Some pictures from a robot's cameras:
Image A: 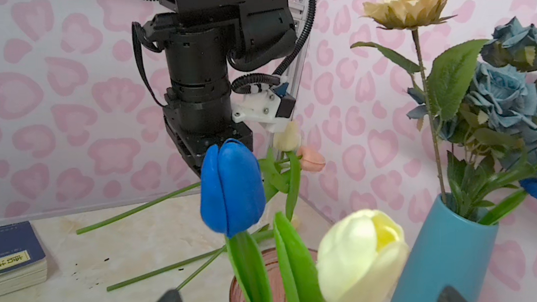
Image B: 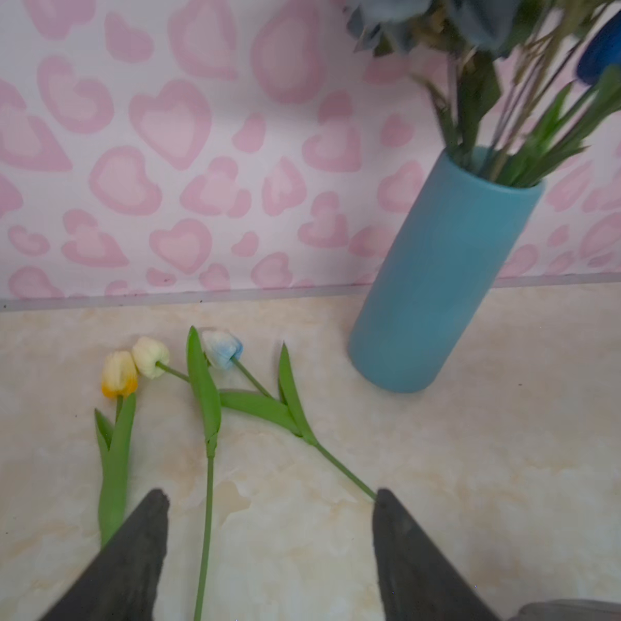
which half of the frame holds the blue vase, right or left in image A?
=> Right
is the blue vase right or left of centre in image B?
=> Right
